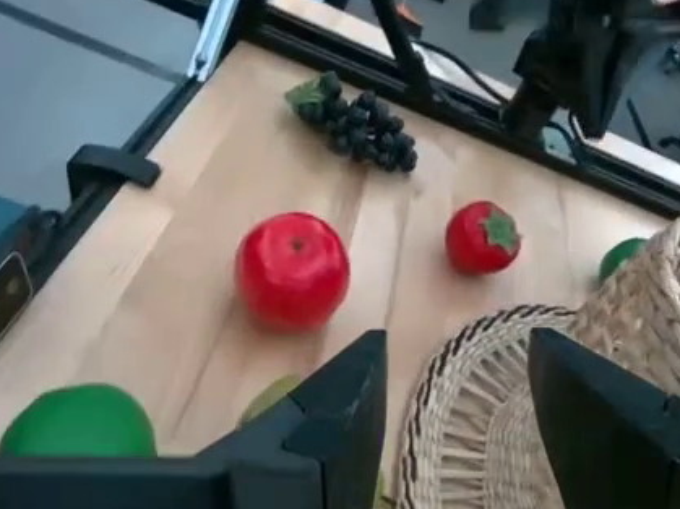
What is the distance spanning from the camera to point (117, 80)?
176.1cm

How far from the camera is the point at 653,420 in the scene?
2.42 inches

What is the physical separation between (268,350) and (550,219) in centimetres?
37.1

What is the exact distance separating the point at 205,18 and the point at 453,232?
376mm

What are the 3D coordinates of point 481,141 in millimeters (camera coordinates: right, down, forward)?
(177, -141, 642)

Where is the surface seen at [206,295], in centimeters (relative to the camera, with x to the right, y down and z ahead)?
(-9.3, 2.9, 38.6)

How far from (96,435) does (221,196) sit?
238 mm

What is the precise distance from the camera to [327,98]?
1.680ft

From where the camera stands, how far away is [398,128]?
51.5 centimetres

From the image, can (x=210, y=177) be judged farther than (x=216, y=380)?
Yes

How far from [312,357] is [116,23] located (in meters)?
1.96

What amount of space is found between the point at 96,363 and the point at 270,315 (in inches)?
4.12

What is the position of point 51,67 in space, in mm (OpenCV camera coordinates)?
(-868, -568, 1709)

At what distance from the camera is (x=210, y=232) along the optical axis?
1.389 feet

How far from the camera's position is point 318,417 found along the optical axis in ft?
0.22

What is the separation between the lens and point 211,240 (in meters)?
0.42

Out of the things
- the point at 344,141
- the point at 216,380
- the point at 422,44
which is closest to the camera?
the point at 216,380

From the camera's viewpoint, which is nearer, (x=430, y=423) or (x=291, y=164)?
(x=430, y=423)

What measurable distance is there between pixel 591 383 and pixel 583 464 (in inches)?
0.52

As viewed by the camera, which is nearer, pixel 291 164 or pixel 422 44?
pixel 291 164

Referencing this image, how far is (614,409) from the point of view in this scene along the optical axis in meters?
0.07

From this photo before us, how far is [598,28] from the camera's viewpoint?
33.3 centimetres

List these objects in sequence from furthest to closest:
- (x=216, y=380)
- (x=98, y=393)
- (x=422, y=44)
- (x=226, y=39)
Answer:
(x=422, y=44) > (x=226, y=39) > (x=216, y=380) > (x=98, y=393)
